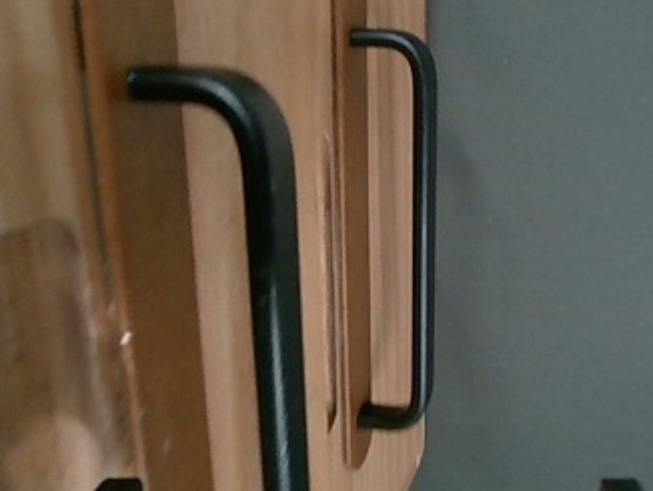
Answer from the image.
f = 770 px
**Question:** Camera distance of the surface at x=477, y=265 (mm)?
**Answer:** 447 mm.

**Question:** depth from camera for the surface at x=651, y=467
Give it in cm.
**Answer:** 44.1 cm.

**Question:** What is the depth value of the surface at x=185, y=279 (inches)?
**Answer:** 7.6 in.

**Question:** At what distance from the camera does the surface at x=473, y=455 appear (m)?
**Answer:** 0.483 m.

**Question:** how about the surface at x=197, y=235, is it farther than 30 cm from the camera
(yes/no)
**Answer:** No.

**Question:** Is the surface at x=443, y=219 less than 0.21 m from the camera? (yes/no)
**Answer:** No.

